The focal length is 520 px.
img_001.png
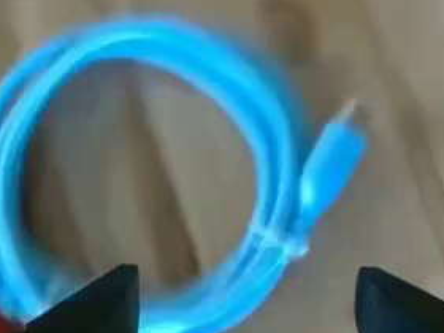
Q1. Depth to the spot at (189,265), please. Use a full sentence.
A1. The z-distance from the camera to the spot at (189,265) is 201 mm.

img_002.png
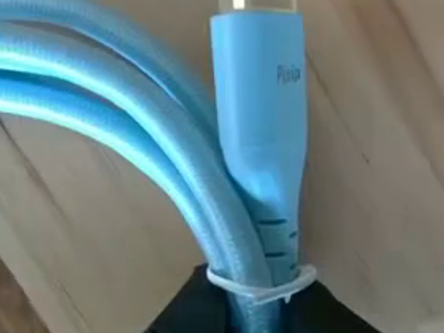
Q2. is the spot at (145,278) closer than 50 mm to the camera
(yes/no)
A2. No

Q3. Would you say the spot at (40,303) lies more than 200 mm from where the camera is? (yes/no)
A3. No

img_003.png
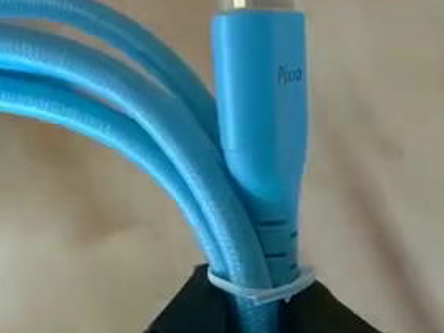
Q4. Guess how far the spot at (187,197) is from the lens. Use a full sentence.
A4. The spot at (187,197) sits 88 mm from the camera.

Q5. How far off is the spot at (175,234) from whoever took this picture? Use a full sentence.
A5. In this image, the depth of the spot at (175,234) is roughly 279 mm.

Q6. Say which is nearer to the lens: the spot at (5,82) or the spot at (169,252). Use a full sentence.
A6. Comparing the spot at (5,82) with the spot at (169,252), the nearer to the camera is the spot at (5,82).

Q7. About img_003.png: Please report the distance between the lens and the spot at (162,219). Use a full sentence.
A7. The range from the camera to the spot at (162,219) is 280 mm.

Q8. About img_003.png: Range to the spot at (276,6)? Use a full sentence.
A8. The distance from the camera to the spot at (276,6) is 82 mm.

